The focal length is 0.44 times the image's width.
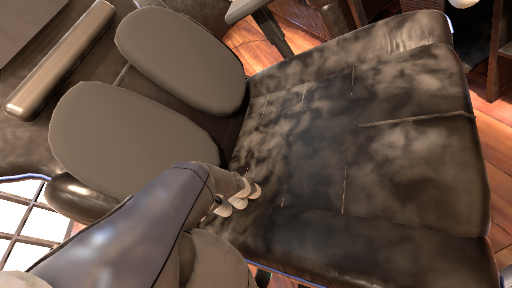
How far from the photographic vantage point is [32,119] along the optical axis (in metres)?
0.426

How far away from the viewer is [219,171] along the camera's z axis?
15.7 cm

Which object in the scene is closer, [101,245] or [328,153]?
[101,245]

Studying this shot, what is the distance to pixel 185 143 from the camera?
51.0 cm

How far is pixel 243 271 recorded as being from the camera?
99 millimetres

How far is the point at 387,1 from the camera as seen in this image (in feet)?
3.984

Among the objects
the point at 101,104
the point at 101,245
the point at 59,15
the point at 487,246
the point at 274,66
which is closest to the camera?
the point at 101,245

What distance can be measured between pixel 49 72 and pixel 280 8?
5.480ft

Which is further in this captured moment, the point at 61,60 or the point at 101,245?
the point at 61,60

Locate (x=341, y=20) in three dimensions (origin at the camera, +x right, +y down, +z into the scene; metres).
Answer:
(0.437, -0.630, 1.201)

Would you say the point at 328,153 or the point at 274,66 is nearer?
the point at 328,153

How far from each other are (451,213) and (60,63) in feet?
2.285

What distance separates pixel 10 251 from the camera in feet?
6.601

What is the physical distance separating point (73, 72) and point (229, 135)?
37.1 centimetres

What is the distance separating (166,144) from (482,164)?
527mm

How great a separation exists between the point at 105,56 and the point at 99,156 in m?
0.275

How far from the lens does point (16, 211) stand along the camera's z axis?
211.9cm

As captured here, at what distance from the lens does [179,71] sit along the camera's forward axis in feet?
1.788

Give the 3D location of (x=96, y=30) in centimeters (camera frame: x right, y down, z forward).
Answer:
(-34.3, -24.4, 50.6)

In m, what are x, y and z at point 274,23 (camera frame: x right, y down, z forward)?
(0.053, -0.345, 0.673)

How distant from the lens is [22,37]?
0.444 m

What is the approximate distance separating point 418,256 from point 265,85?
54.2cm

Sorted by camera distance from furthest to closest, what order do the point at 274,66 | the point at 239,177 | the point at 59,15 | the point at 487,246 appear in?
the point at 274,66 → the point at 59,15 → the point at 487,246 → the point at 239,177
